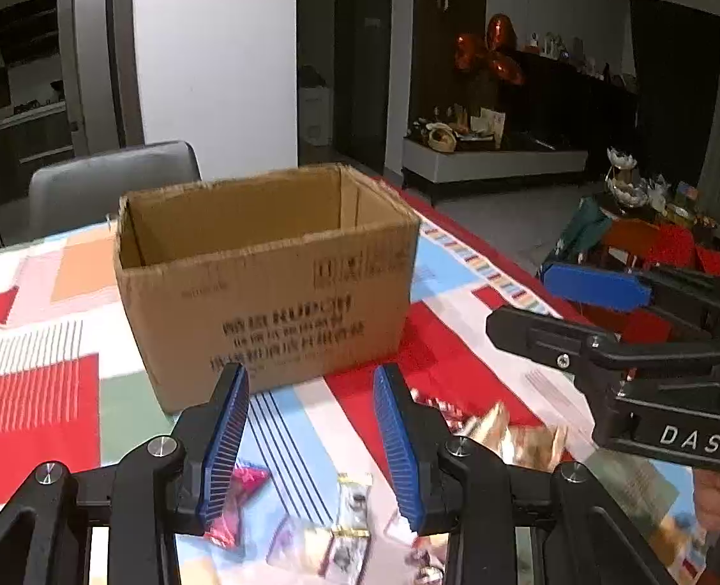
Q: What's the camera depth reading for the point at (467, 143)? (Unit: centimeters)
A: approx. 244.5 cm
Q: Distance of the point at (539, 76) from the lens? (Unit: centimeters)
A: approx. 263.6 cm
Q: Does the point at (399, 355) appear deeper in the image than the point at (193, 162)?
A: no
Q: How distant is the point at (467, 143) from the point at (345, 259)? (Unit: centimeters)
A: approx. 248.2 cm
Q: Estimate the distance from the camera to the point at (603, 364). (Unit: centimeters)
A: approx. 10.4 cm
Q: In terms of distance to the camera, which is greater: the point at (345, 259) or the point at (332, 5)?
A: the point at (332, 5)
